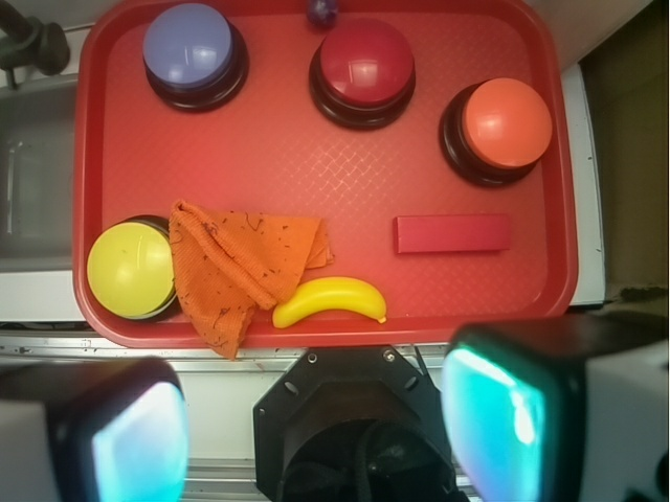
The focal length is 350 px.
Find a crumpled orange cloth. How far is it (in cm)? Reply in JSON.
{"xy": [242, 261], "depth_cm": 24.2}
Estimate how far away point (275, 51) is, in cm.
29.1
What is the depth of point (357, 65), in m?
0.258
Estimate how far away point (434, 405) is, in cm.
26.6
